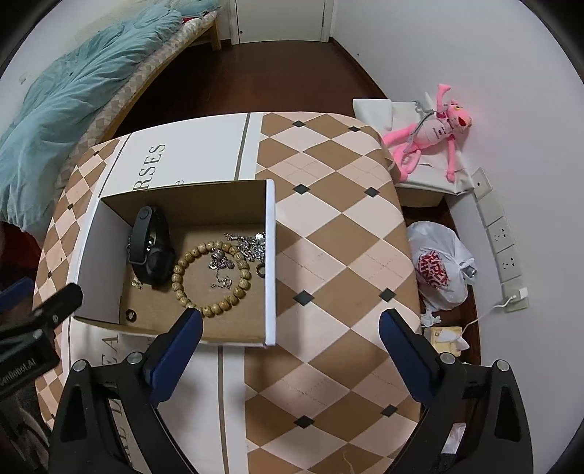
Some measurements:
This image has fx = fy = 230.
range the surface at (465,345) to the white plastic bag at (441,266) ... 274 millimeters.
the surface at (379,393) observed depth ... 170 millimeters.
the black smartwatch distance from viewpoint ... 183 millimeters.
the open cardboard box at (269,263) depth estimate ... 142 millimeters.
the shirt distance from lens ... No shirt in this image.
